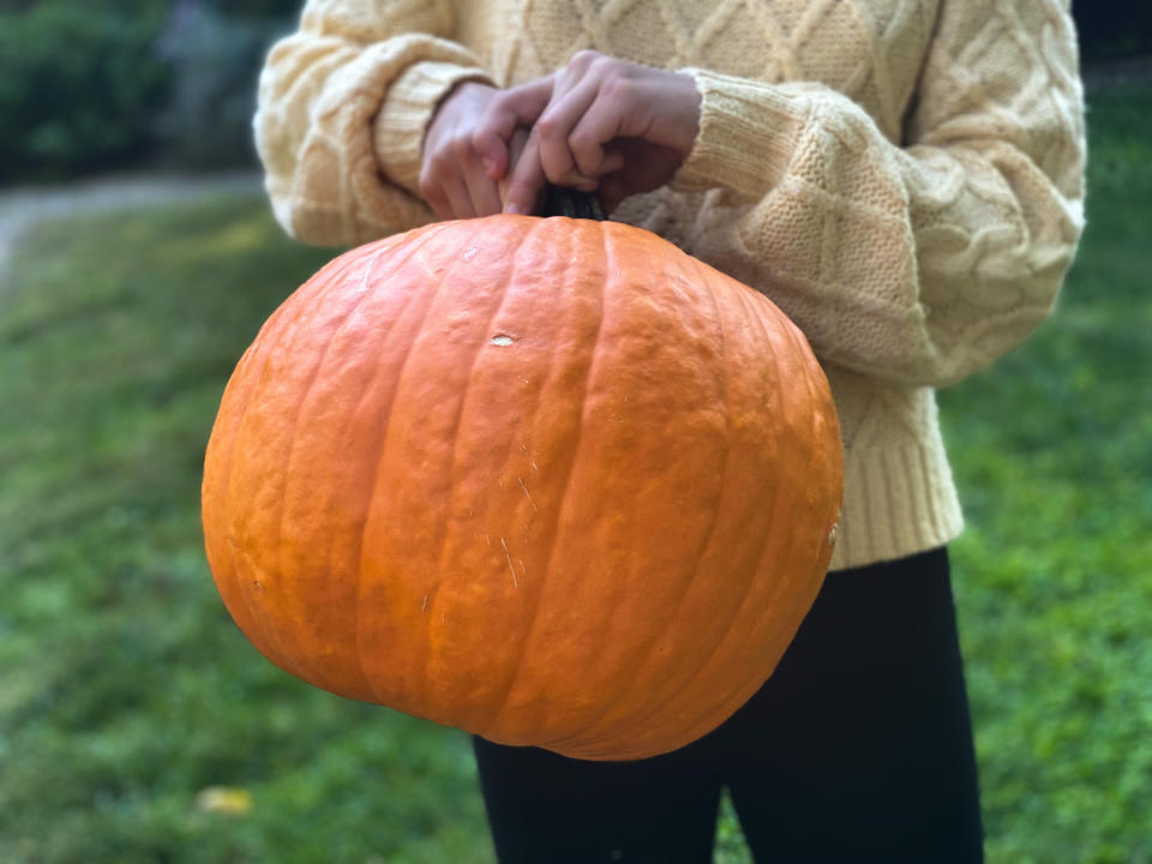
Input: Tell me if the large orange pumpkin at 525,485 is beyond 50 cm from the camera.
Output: Yes.
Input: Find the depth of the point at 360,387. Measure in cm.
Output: 93.6 cm.
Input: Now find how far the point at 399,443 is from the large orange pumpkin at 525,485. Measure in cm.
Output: 7.5 cm.
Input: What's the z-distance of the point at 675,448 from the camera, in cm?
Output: 91.0 cm.
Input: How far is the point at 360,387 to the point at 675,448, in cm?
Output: 17.4 cm.
